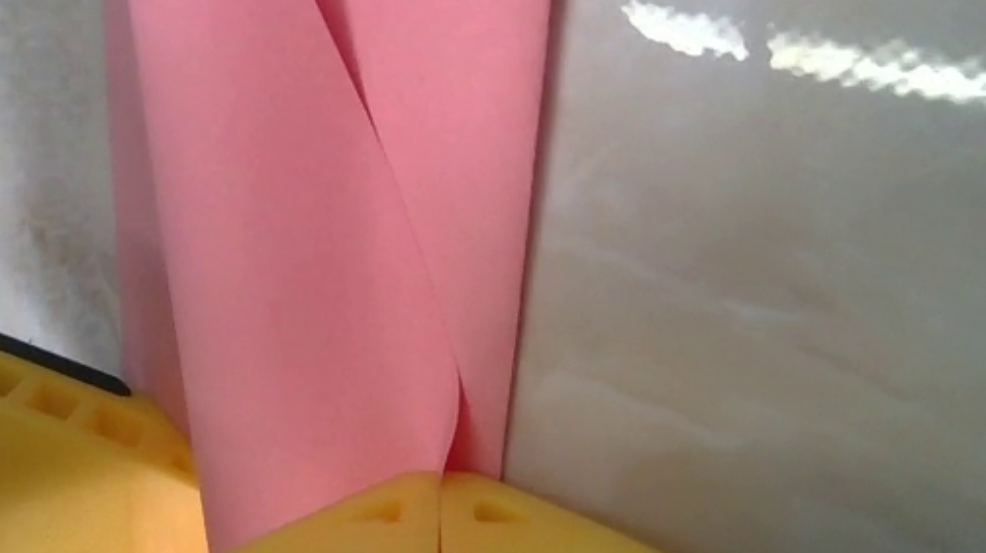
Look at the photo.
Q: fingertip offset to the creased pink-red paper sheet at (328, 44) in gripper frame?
1.3 cm to the left, 5.3 cm up, 1.7 cm forward.
